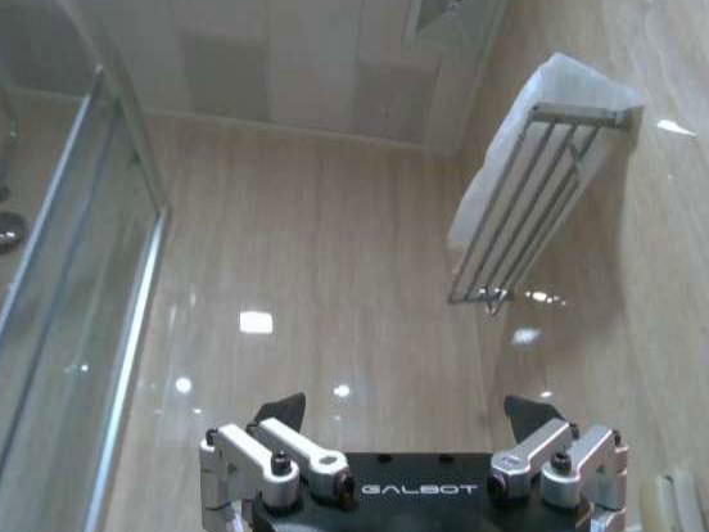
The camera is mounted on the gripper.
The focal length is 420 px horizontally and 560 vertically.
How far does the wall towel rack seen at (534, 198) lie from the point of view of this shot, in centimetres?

93.0 centimetres.

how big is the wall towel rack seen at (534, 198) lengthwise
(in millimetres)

565 millimetres.

